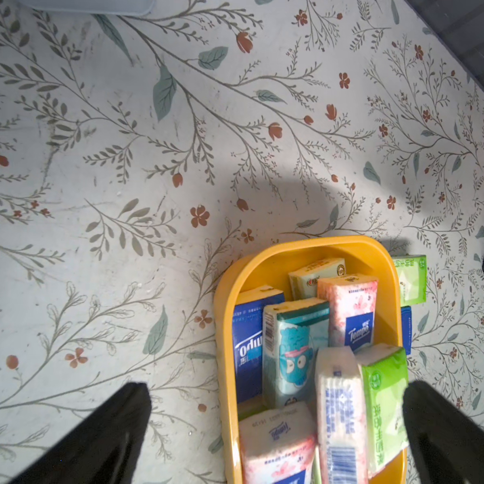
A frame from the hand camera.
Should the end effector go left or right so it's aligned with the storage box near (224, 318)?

Left.

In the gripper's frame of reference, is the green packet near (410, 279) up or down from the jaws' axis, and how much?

Down 8.3 cm.

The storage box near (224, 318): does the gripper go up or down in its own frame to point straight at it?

Down.

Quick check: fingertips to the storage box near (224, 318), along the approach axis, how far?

6.2 cm.

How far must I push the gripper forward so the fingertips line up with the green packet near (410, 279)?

18.8 cm.

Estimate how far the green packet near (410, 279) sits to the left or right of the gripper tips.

Right 15.4 cm.

